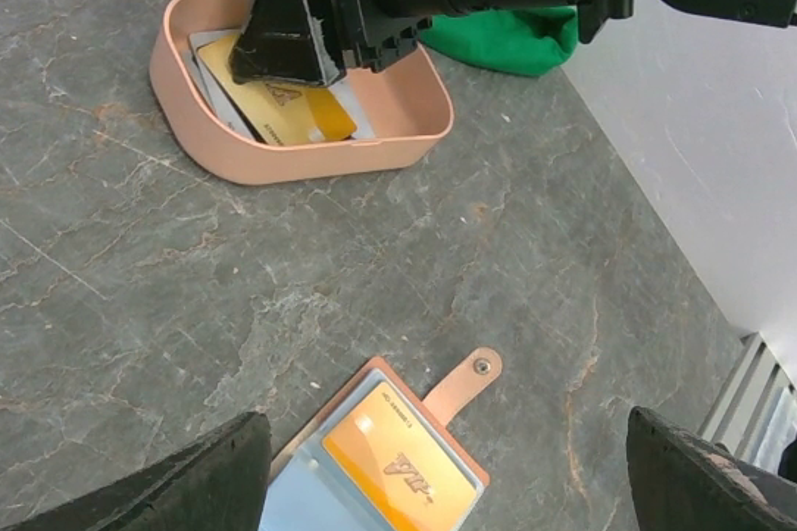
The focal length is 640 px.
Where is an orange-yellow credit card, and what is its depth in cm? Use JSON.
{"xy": [394, 461], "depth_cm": 34.0}
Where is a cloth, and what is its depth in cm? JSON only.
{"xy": [506, 41], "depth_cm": 56.5}
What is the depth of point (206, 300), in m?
0.325
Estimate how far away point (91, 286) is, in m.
0.292
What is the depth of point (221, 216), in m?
0.348
